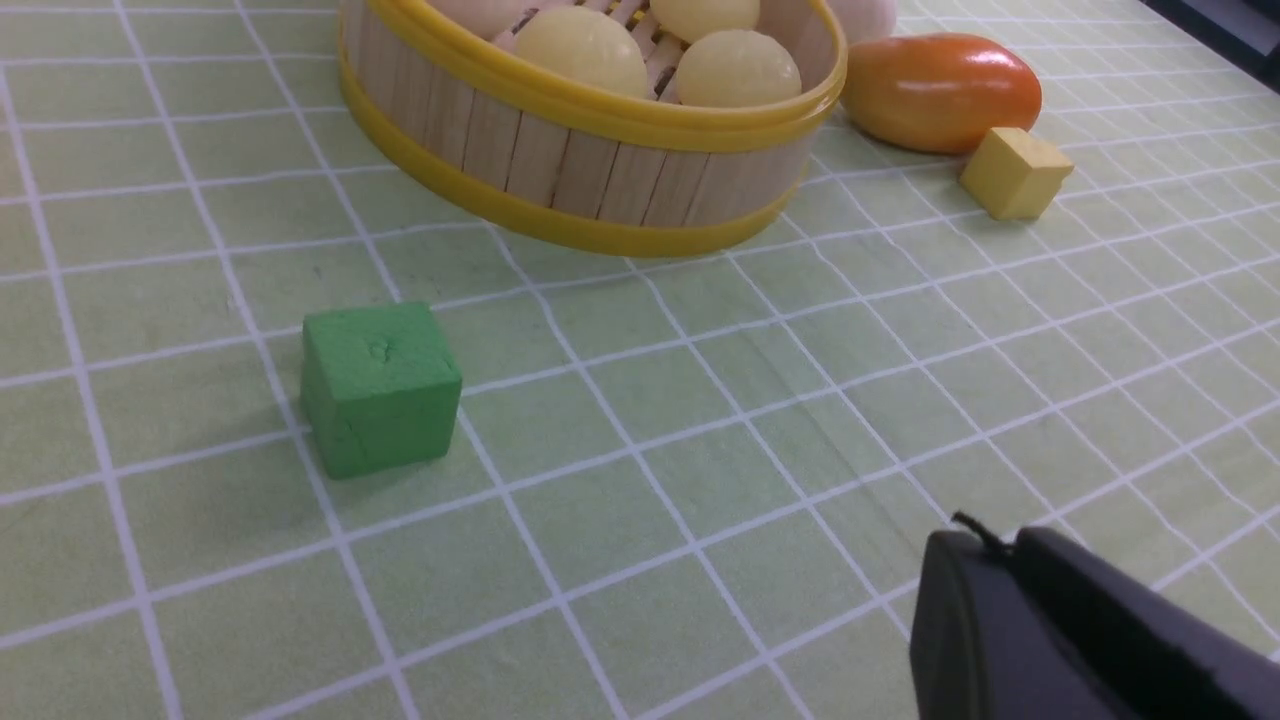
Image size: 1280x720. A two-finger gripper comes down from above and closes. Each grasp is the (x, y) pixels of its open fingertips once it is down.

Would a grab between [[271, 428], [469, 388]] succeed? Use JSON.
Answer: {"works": true}

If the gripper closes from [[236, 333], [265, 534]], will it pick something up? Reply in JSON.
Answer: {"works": false, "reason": "misses"}

